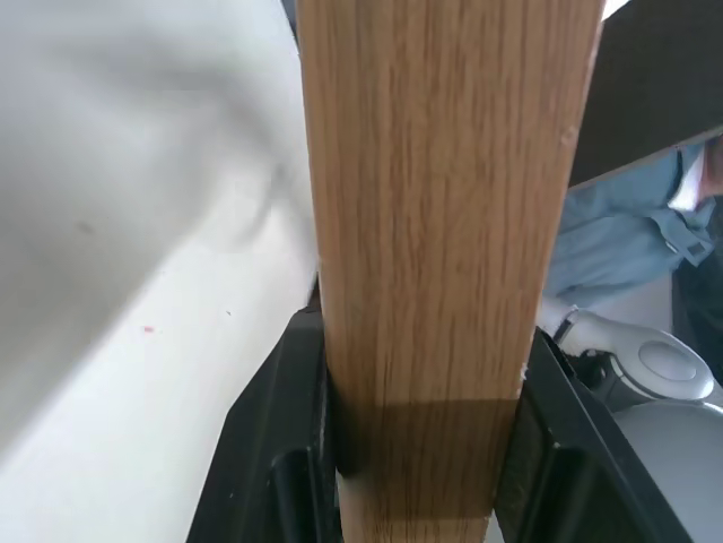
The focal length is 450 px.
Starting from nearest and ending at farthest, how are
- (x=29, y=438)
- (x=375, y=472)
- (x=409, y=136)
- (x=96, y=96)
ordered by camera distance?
(x=409, y=136)
(x=375, y=472)
(x=29, y=438)
(x=96, y=96)

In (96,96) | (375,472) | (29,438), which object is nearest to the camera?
(375,472)

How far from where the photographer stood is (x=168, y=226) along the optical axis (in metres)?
0.235

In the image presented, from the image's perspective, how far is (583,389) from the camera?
0.065 meters

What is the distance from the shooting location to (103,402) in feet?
0.591

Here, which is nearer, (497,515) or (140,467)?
(497,515)

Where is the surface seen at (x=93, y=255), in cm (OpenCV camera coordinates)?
(-11.5, -0.8, 18.9)

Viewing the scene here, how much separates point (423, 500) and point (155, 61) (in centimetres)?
26.6

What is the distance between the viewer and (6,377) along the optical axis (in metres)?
0.146

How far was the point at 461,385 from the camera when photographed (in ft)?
0.208

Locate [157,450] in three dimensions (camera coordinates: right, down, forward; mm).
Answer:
(-93, 81, 201)

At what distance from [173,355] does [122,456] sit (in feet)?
0.172

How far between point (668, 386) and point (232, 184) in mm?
322

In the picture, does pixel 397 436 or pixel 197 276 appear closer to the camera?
pixel 397 436

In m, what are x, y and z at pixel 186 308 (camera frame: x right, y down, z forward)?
(-0.093, 0.019, 0.238)

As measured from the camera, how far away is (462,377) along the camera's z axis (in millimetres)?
63

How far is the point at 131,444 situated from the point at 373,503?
154mm

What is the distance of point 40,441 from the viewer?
0.153 m

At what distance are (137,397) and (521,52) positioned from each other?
20.5 centimetres

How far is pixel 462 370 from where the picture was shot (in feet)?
0.205

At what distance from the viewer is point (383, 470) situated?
0.072 m

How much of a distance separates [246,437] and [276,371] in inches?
0.43

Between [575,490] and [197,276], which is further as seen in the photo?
[197,276]
